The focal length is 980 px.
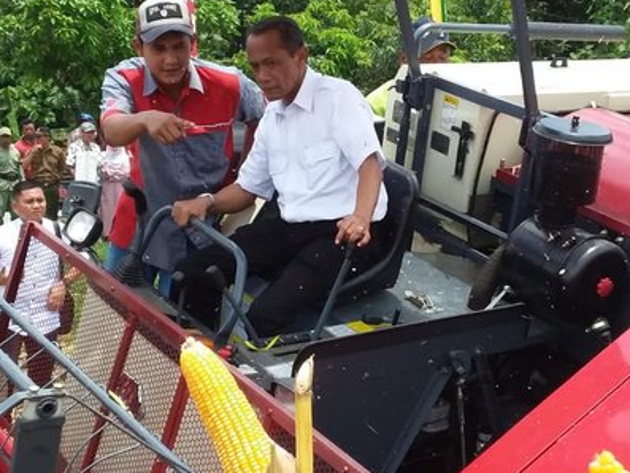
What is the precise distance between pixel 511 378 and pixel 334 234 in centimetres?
90

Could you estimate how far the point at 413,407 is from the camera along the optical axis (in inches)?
131

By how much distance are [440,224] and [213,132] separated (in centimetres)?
112

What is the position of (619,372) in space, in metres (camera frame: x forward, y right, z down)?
(2.93, 0.91, 0.41)

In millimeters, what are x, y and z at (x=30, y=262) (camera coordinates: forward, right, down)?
(3624, -1039, 96)

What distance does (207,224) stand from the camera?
11.9ft

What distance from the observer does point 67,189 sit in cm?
382

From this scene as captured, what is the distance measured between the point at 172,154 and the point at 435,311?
122 centimetres

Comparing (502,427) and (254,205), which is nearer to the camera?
(502,427)

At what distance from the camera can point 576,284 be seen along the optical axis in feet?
10.9

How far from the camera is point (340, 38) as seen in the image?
11195 mm

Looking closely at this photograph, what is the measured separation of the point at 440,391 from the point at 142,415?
996 mm

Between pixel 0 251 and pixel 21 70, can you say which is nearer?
pixel 0 251

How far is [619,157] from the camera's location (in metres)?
3.79

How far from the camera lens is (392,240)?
3.77m

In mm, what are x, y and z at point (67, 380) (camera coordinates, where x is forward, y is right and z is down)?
(3502, -875, 508)

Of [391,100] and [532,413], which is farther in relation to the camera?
[391,100]

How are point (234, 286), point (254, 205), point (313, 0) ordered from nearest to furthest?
point (234, 286) → point (254, 205) → point (313, 0)

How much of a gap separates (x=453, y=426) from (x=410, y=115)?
1619 millimetres

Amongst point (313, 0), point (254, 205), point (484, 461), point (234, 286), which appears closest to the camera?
point (484, 461)

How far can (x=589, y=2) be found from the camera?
46.3 ft

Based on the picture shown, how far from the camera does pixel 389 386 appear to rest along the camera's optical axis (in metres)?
3.21

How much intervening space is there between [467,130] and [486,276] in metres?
0.90
